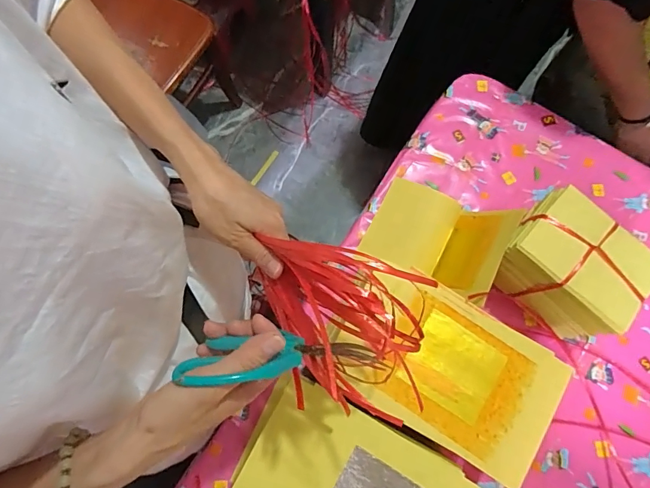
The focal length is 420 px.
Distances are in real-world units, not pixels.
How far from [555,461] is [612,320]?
0.229m

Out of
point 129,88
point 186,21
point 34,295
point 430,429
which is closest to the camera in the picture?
point 34,295

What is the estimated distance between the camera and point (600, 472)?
0.579 meters

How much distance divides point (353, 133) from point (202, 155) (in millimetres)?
1200

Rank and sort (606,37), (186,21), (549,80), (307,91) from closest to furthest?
(606,37) < (549,80) < (186,21) < (307,91)

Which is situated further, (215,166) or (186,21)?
(186,21)

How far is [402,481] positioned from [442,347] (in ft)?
0.521

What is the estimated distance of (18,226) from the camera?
0.197 meters

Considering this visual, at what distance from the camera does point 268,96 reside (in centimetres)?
152.8

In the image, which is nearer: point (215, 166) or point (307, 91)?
point (215, 166)

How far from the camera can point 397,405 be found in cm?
47.8

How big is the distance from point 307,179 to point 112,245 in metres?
1.237

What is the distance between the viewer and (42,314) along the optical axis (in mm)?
217

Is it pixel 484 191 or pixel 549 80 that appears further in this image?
pixel 549 80

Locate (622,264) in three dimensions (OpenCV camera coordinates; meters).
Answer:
(0.376, 0.026, 0.523)

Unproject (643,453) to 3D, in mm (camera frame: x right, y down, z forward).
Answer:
(446, 292, 584)

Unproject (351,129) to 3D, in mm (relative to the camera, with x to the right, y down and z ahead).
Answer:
(98, -414, 1499)

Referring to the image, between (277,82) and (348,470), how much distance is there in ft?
4.483

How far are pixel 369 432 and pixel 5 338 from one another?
15.75 inches

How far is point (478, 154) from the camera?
684 mm

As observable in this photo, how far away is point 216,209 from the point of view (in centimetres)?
36.2

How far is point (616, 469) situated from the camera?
57.9 cm

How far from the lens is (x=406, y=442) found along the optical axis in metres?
0.495
